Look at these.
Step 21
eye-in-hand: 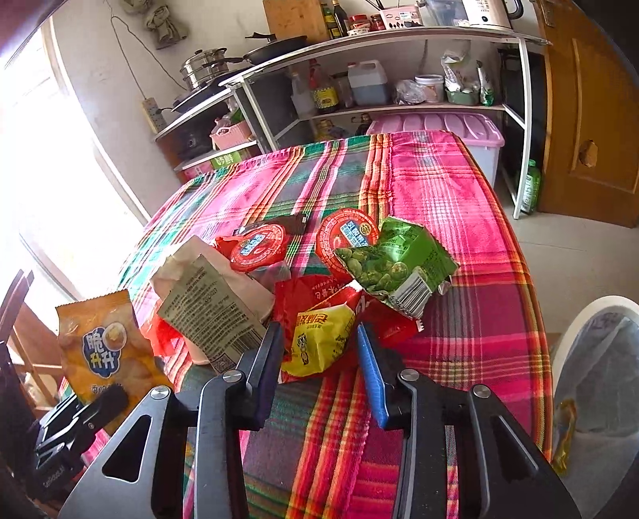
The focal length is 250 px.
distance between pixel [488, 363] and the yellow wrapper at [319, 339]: 3.9in
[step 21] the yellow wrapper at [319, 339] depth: 4.7in
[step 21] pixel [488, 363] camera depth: 4.2in
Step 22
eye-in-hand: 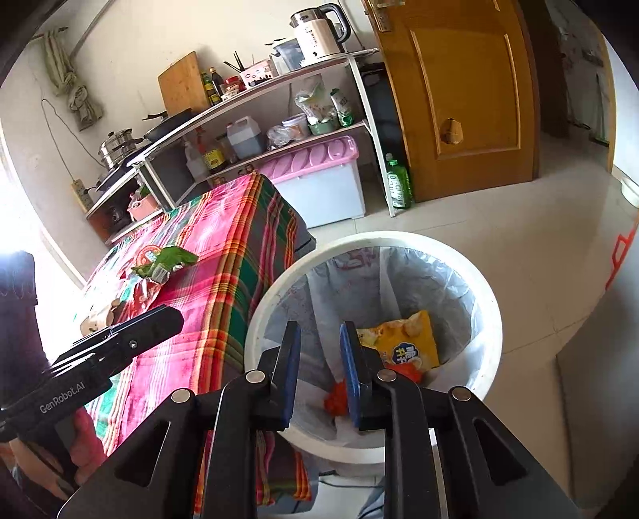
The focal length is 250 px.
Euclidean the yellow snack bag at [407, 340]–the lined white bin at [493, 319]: 5.7in
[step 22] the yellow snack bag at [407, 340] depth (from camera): 11.6in
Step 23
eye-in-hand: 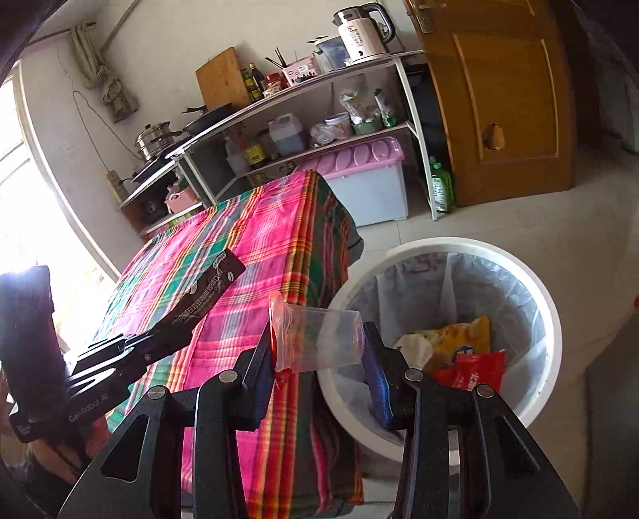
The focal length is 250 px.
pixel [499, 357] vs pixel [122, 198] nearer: pixel [499, 357]
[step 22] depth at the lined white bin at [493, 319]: 6.5in
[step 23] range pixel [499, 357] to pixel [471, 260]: 4.8in
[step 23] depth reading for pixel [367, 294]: 11.2in
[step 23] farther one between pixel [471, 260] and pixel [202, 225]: pixel [202, 225]
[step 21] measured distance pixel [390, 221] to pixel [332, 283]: 2.2in
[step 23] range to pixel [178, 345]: 5.8in
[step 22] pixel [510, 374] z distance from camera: 18.0in
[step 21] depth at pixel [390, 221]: 6.1in
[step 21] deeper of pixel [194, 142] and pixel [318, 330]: pixel [194, 142]
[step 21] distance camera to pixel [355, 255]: 5.0in
